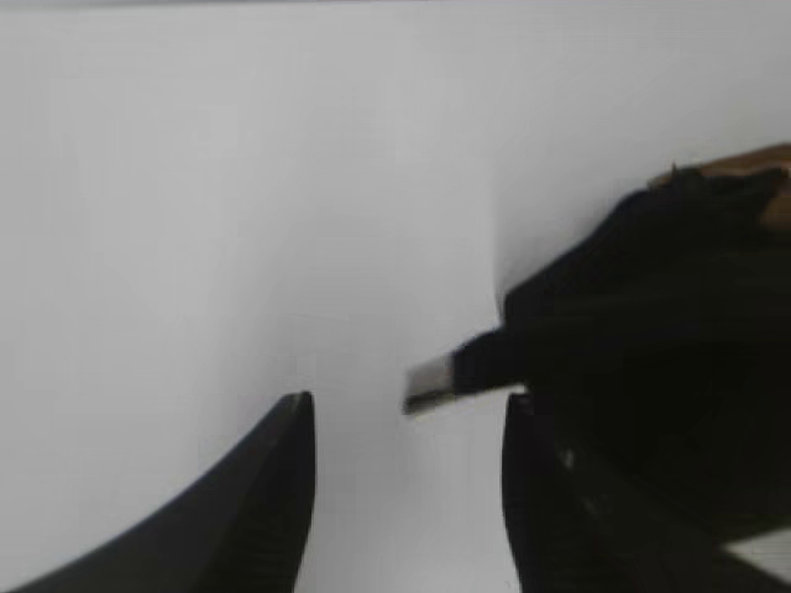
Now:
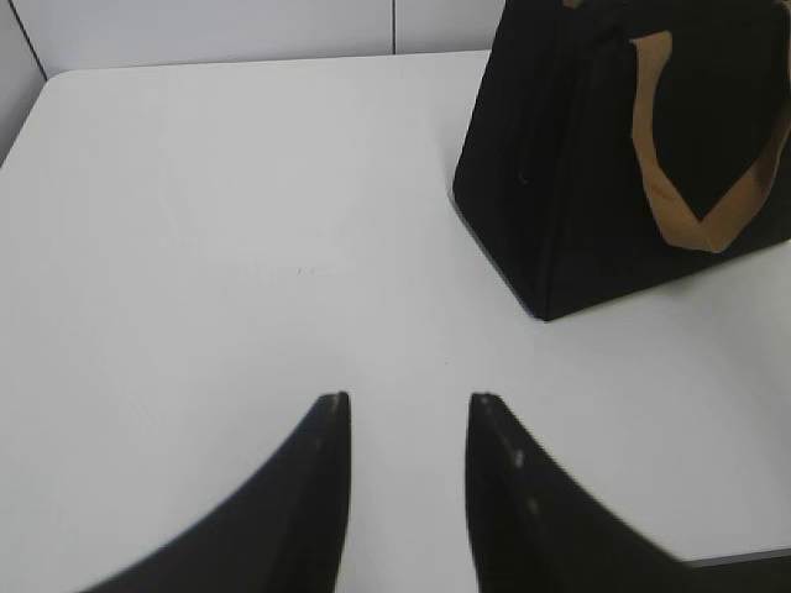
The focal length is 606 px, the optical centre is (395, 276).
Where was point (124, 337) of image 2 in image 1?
[43, 533]
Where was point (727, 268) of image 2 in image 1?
out of view
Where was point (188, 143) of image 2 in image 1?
[137, 157]
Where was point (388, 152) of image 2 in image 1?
[425, 196]
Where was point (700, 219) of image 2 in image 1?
out of view
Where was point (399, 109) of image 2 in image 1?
[451, 101]
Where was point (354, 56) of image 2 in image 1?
out of view
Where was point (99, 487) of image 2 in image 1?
out of view
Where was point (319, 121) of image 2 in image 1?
[329, 121]
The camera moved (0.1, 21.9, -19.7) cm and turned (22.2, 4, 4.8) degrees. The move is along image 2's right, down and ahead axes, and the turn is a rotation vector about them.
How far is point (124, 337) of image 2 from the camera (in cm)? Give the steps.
Same point in image 1: (43, 533)
Lens distortion: small
Without the rotation = (43, 533) rotated by (-22.2, -4, -4.8) degrees = (-104, 962)
Disparity in y = 962 - 337 = 625 px
Pixels from centre = 962 - 276 = 686 px
Depth = (focal length * move down - pixels from centre * move ahead) / disparity = (606 * 21.9 - 686 * (-19.7)) / 625 = (13271.4 - (-13514.2)) / 625 = 26785.6 / 625 = 42.9 cm
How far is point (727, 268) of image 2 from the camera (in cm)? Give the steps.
Same point in image 1: out of view, so can't triangulate
Depth: about 48.9 cm
